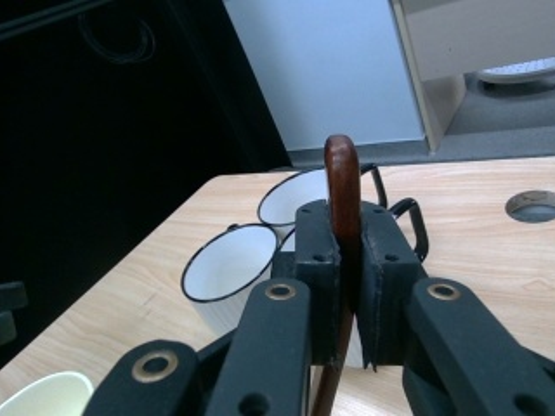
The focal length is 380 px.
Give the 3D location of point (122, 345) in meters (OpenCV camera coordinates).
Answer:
(-0.173, 0.155, 0.436)

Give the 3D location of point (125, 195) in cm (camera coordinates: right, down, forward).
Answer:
(-56.7, -4.9, 146.4)

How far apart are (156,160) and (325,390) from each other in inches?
61.68

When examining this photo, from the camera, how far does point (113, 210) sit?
1.430m

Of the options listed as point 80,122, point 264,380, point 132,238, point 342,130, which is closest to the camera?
point 264,380

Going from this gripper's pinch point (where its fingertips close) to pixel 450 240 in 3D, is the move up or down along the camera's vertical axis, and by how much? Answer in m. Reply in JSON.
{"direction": "down", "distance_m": 0.022}

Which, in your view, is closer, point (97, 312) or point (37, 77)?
point (97, 312)

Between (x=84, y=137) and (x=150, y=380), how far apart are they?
4.861ft

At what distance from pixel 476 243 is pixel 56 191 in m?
1.329

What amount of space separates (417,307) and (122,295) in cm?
52.5

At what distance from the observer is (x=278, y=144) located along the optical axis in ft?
5.561

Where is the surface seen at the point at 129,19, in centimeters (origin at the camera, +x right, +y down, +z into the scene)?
(-55.8, -71.5, 146.9)

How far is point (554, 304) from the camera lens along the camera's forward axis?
0.253 m

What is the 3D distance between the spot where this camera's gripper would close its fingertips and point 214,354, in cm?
5.6

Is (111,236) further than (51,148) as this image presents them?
Yes

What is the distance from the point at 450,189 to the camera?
15.93 inches

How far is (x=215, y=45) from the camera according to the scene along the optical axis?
151.1cm

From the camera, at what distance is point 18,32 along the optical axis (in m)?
1.187

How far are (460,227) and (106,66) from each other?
1.426 m

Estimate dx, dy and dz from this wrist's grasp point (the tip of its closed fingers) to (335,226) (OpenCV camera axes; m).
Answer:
(-0.004, -0.004, -0.023)

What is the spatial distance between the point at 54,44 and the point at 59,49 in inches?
0.76

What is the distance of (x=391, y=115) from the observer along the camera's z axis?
158.4 centimetres

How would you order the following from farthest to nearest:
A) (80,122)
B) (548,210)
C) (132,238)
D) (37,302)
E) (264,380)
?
1. (132,238)
2. (80,122)
3. (37,302)
4. (548,210)
5. (264,380)

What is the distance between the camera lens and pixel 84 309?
1.776 feet

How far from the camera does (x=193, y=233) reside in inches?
23.09

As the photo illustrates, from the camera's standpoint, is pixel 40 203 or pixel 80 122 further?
pixel 80 122

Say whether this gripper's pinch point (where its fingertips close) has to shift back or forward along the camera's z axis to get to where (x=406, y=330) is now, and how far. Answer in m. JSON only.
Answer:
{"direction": "back", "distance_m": 0.039}
